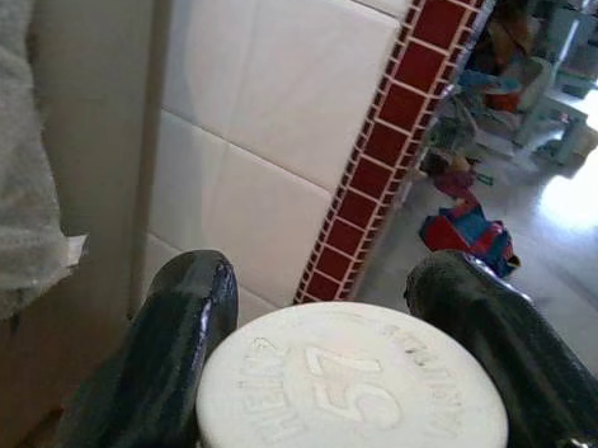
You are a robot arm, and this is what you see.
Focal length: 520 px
Camera-to-point at (x=238, y=198) range? -> Around 742 mm
camera to the point at (x=300, y=437) distance pls -> Around 57 mm
depth of the point at (x=23, y=279) -> Around 423 mm
From the camera, how far is the point at (x=142, y=125)? -> Around 683 mm
